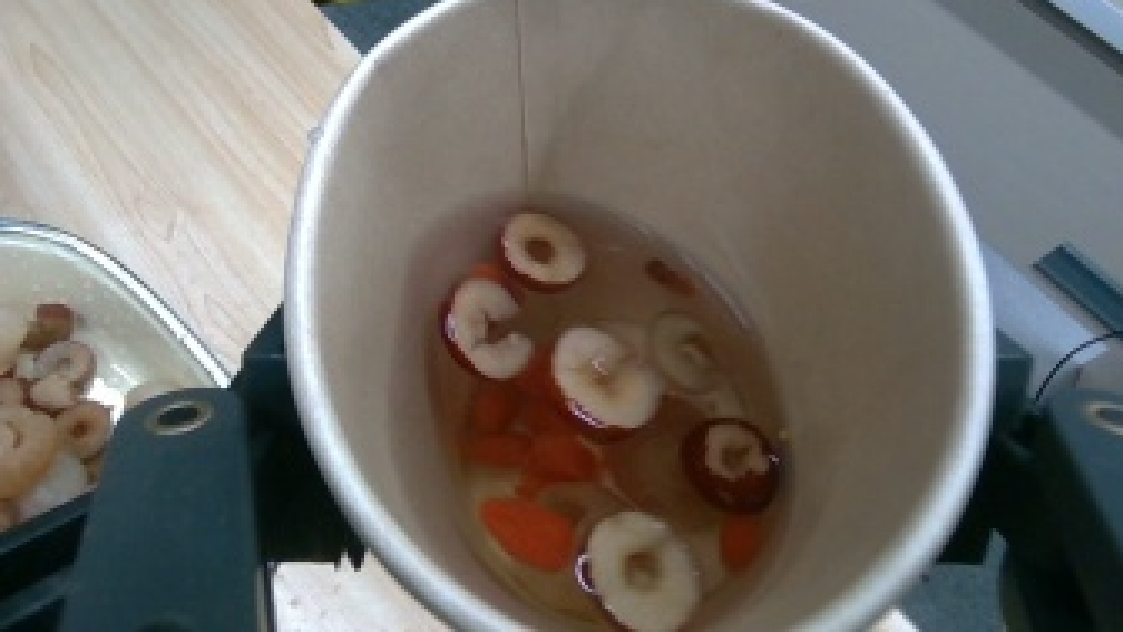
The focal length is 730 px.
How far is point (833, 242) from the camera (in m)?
0.095
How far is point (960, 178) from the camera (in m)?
1.267
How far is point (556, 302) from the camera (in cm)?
12.2
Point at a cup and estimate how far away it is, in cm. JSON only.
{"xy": [636, 299], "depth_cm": 12.5}
